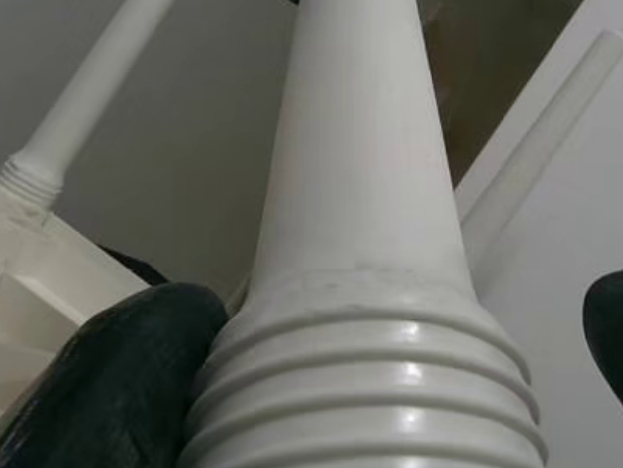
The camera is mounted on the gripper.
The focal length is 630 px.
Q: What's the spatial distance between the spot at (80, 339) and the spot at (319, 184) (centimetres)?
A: approx 4.1 centimetres
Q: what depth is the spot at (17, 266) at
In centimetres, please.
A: The camera is 49.7 centimetres from the spot at (17, 266).
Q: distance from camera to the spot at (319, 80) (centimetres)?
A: 12.3 centimetres or so.
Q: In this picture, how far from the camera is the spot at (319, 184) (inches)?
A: Maybe 3.9 inches.
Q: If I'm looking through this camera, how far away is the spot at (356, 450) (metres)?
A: It's 0.060 metres away.
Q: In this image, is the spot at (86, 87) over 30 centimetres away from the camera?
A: Yes.
